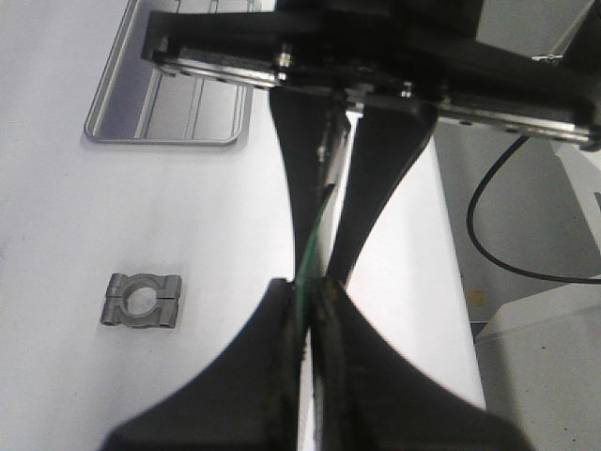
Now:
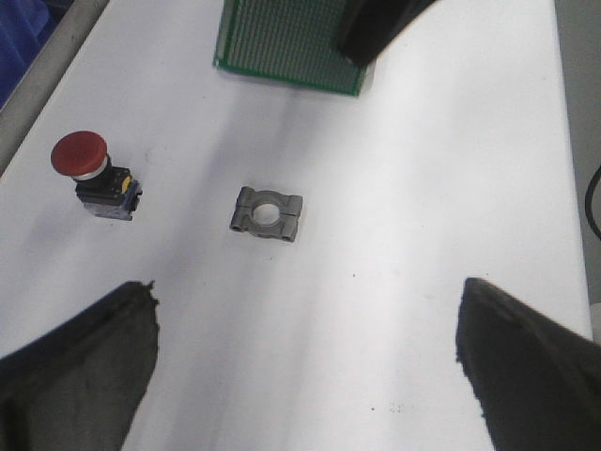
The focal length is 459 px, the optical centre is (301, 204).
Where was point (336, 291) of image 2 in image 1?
hidden
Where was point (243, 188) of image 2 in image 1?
[113, 275]
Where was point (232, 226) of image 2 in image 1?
[103, 322]
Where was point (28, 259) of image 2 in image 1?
out of view
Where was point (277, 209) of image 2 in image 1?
[154, 292]
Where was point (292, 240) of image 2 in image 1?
[172, 326]
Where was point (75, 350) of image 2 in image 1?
on the gripper
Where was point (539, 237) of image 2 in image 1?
[423, 283]
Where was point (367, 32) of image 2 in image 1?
moved
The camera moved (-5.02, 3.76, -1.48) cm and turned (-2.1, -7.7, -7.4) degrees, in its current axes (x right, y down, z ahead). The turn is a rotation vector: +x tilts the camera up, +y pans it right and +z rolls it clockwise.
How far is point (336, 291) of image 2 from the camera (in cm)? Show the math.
Same point in image 1: hidden, so can't triangulate
Depth: about 34.3 cm
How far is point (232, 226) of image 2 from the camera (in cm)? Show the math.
Same point in image 1: (103, 322)
Lens distortion: small
With the camera's turn undone = (103, 322) rotated by (2.1, 7.7, 7.4) degrees = (162, 278)
Parallax in x = 162 - 232 = -70 px
Pixels from centre = 162 - 301 = -139 px
Depth = (focal length * move right - pixels from centre * move ahead) / parallax = (459 * (-5.02) - (-139) * (-1.48)) / (-70) = (-2304.18 - 205.72) / (-70) = -2509.9 / (-70) = 35.9 cm
